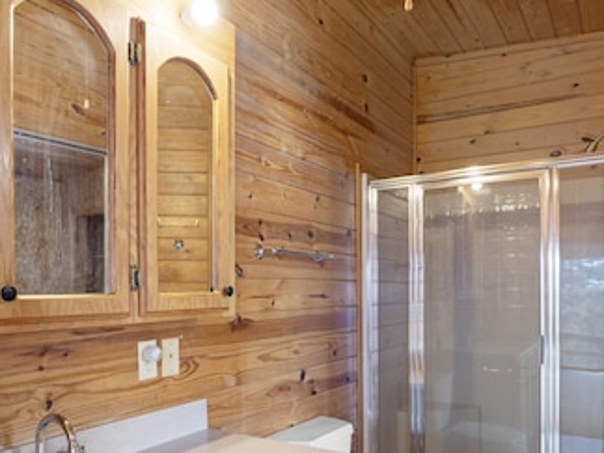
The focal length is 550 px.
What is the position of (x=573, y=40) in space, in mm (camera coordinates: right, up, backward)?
(1496, 1012, -3285)

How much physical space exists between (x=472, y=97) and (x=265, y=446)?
104 inches

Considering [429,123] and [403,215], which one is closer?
[403,215]

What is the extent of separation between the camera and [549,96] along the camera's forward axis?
3.30 metres

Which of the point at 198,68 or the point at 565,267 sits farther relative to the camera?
the point at 565,267

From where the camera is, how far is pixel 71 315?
108cm

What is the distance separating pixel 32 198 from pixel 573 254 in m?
2.21

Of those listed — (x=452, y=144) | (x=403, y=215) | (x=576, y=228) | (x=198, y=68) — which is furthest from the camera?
(x=452, y=144)

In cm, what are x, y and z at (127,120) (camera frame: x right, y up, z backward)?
(-39, 23, -126)

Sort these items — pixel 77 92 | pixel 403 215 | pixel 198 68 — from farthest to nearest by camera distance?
pixel 403 215, pixel 198 68, pixel 77 92

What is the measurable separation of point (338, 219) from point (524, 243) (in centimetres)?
86

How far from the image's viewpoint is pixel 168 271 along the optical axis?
135 centimetres

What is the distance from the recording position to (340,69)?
2.73 meters

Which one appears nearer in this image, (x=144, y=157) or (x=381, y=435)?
(x=144, y=157)

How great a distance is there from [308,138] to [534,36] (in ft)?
5.42

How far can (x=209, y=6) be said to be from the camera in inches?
58.6

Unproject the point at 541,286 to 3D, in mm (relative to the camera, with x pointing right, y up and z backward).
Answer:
(1069, -278, -2517)

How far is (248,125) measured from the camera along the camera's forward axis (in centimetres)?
205

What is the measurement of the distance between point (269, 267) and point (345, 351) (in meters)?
0.80

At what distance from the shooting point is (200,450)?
1.48m

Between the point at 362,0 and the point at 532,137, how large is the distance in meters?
1.26

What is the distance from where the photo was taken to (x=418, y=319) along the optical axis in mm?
2817

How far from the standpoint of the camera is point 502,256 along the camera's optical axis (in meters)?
2.66
